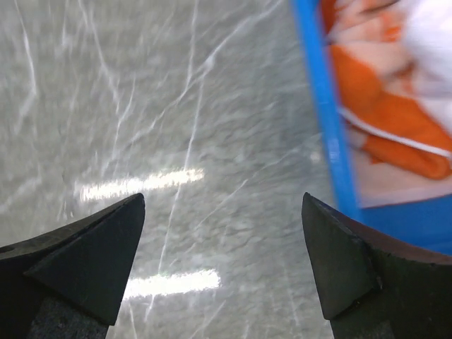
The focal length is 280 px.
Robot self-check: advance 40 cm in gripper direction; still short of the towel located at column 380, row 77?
no

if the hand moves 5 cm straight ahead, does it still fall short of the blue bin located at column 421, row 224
yes

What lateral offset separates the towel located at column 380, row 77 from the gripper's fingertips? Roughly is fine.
16 cm right

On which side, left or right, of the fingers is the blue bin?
right

